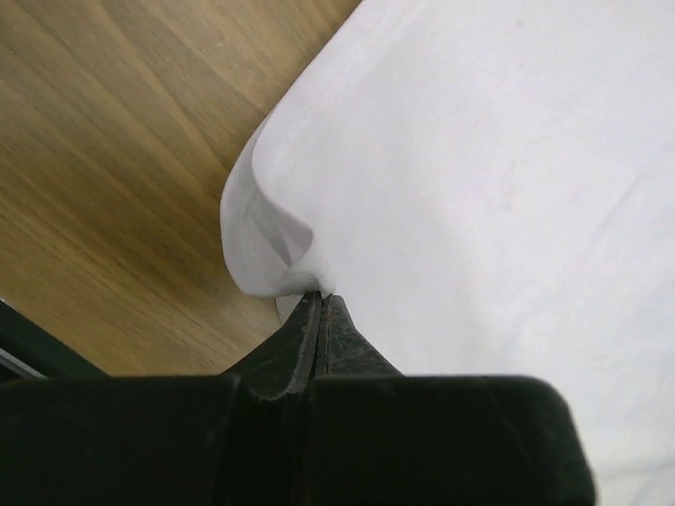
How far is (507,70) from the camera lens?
6.92 inches

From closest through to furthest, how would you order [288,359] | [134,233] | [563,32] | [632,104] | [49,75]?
[288,359] < [49,75] < [134,233] < [563,32] < [632,104]

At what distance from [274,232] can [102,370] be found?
9.1cm

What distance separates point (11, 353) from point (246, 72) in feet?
0.466

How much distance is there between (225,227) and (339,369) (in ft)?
0.327

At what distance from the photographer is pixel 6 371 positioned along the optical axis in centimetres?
16.2

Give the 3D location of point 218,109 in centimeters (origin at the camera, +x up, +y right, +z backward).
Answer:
(5.5, -4.4, -15.0)

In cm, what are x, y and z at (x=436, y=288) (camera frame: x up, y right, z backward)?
(-1.4, 4.6, -20.0)

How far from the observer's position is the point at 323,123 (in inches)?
6.32

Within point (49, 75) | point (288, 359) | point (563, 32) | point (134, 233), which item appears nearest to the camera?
point (288, 359)

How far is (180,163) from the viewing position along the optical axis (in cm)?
15.2

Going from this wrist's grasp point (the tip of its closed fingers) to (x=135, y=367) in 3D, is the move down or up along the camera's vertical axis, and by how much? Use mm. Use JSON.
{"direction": "down", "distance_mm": 29}

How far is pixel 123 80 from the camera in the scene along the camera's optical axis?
0.139m

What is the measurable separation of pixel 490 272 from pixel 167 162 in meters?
0.156

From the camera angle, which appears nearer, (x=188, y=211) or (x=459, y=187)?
(x=188, y=211)

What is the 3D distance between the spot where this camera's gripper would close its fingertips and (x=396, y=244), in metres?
0.054

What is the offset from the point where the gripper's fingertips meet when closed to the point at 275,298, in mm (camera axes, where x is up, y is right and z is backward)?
(-1, -22, -29)

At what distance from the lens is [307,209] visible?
0.558 feet

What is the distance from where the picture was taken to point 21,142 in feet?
0.447

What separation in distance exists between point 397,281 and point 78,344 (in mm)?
136

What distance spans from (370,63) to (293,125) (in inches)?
1.51

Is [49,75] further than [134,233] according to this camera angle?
No

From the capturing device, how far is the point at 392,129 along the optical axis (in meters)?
0.170

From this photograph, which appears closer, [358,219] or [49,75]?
[49,75]

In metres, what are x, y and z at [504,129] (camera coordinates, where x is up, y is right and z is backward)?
(0.058, 0.074, -0.184)

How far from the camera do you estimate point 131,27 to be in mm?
135

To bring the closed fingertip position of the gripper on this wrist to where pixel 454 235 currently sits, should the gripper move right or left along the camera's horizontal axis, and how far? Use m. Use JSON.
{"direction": "right", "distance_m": 0.059}
